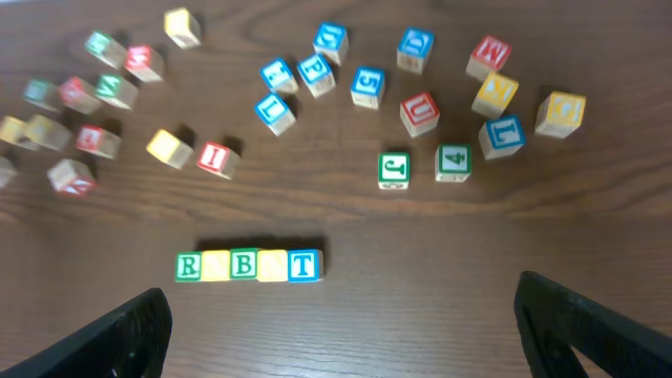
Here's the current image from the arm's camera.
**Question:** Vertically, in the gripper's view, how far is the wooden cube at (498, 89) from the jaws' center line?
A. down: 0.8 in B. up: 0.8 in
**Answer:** B.

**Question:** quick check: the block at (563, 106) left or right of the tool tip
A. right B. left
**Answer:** A.

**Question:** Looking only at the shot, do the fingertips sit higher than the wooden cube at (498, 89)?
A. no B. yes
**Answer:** A.

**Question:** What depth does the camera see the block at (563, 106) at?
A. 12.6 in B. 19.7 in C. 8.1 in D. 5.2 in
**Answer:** A.

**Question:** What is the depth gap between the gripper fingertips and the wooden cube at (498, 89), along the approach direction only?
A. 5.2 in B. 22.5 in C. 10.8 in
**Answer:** C.

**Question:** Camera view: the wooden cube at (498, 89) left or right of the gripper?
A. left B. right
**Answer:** B.

